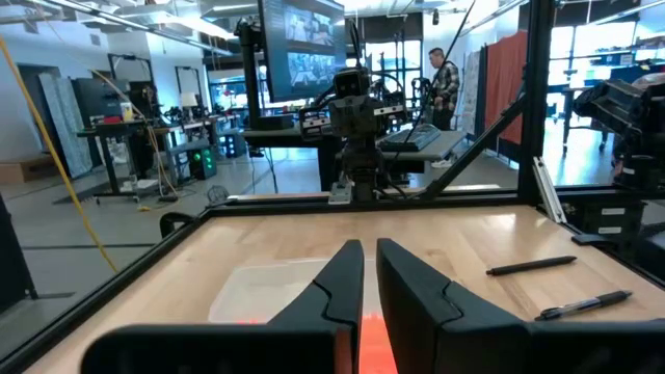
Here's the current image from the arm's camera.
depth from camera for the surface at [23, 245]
about 2.85 metres

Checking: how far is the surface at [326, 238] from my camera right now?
about 0.63 metres

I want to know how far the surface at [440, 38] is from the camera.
about 4.76 metres

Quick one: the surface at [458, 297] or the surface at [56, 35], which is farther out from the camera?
the surface at [56, 35]

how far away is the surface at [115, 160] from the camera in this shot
about 4.11 metres

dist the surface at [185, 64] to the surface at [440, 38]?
about 3.74 metres

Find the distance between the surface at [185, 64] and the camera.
about 4.97 metres

